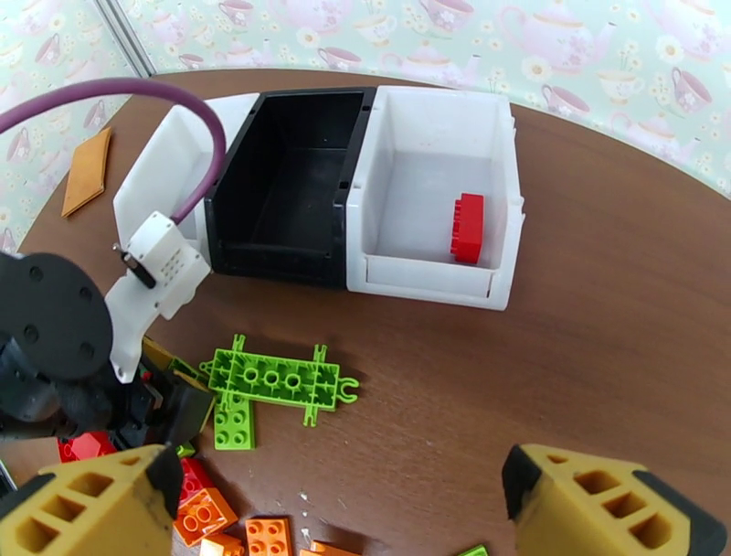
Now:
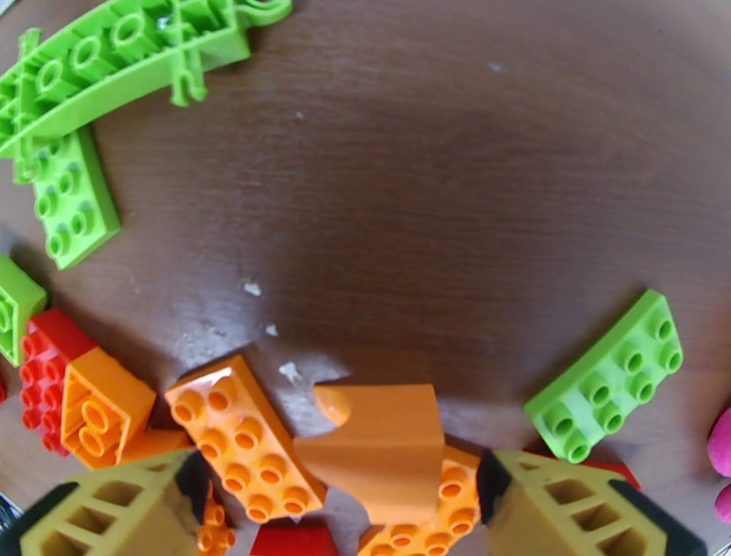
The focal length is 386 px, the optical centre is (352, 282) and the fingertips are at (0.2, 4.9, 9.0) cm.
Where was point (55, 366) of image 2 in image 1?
[193, 483]
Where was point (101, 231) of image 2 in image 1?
[247, 446]
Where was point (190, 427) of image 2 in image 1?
[250, 537]
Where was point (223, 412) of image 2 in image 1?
[271, 535]
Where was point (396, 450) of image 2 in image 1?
out of view
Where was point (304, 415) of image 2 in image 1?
[303, 549]
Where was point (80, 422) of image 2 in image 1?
[190, 512]
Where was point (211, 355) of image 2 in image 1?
[273, 513]
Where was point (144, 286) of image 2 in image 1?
[255, 475]
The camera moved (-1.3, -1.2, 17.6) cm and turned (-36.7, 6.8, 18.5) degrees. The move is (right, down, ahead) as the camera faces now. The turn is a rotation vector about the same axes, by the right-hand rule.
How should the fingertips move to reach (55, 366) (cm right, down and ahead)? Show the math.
Match in image 1: (193, 483)
Lens distortion: too large to triangulate
Depth ≈ 10.5 cm
Right of the camera ≈ -11.0 cm
Down from the camera ≈ 3.1 cm
Offset = (right, down, depth) − fingertips = (-11.0, 3.1, 10.5) − (0.2, 4.9, 9.0) = (-11.2, -1.8, 1.5) cm
Between the fingers? no
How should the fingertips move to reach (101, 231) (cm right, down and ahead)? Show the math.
Match in image 1: (247, 446)
Lens distortion: too large to triangulate
Depth ≈ 10.3 cm
Right of the camera ≈ -8.1 cm
Down from the camera ≈ -1.6 cm
Offset = (right, down, depth) − fingertips = (-8.1, -1.6, 10.3) − (0.2, 4.9, 9.0) = (-8.3, -6.5, 1.3) cm
Between the fingers? no
